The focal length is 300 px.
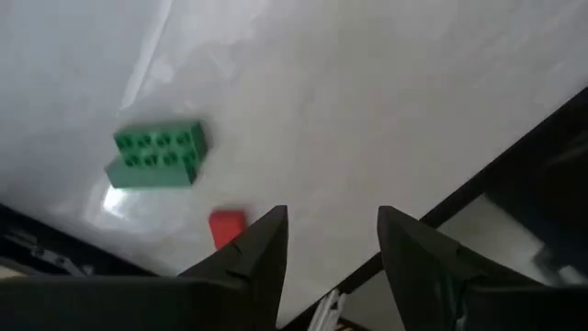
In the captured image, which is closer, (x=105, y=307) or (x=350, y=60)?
(x=105, y=307)

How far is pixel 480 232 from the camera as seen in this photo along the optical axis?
0.291 meters

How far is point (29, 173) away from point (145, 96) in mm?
155

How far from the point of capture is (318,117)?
0.791 ft

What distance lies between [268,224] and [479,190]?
25.0cm

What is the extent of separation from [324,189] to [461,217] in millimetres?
135

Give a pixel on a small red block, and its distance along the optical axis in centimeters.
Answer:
(227, 228), 29.2 centimeters

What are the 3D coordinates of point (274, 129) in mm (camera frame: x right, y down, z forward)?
(-19, -33, 249)

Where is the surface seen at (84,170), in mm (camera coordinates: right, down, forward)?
(-200, 2, 278)

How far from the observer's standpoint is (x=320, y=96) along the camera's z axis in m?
0.232

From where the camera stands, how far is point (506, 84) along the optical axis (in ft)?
0.722

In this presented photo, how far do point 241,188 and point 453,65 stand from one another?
20.2 cm

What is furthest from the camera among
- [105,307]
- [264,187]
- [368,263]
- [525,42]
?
[368,263]

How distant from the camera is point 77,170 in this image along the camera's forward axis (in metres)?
0.278

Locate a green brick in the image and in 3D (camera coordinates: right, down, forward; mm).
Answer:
(157, 155), at (-112, -10, 239)

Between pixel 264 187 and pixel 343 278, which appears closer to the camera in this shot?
pixel 264 187

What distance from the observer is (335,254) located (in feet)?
1.055

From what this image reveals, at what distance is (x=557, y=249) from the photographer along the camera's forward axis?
0.981ft

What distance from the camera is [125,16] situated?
8.18 inches
